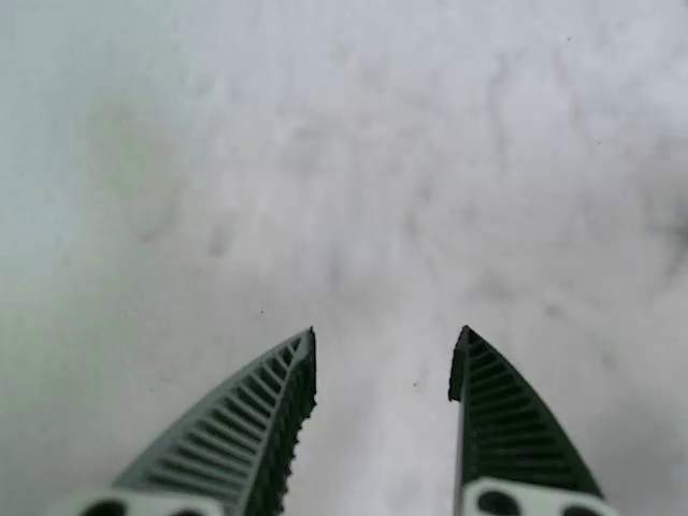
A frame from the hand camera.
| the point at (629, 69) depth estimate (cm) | 15.9 |
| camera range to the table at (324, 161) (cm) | 17.2 |
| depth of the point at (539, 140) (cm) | 16.1 |
